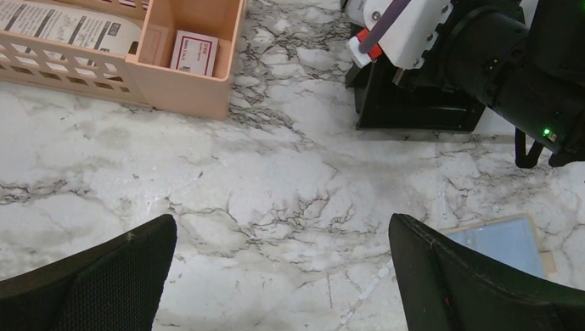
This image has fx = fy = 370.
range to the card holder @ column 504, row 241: 351 mm.
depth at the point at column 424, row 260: 109 mm.
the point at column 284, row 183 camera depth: 345 mm.
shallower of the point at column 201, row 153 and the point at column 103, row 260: The point at column 103, row 260.
